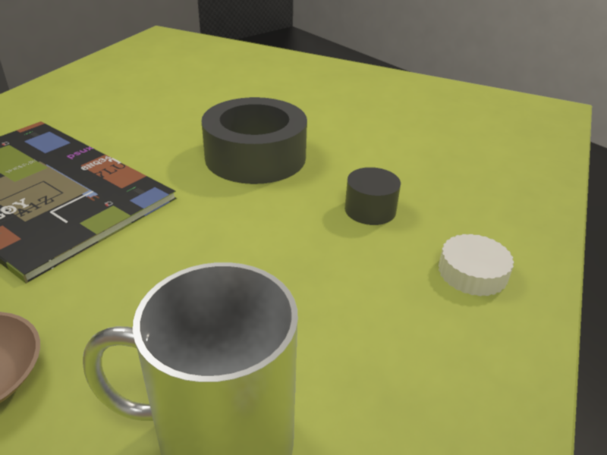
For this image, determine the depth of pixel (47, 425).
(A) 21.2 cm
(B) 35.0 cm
(B)
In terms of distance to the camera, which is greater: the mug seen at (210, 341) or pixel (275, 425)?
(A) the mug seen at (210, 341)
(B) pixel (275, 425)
(A)
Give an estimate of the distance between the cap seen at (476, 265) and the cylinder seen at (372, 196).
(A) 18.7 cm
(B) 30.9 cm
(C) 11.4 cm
(C)
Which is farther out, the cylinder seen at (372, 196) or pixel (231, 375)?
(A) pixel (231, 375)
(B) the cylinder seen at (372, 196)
(B)
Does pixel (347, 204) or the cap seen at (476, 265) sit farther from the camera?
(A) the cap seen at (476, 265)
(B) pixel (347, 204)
(B)
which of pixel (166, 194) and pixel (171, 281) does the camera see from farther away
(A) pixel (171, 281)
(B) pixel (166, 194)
(B)
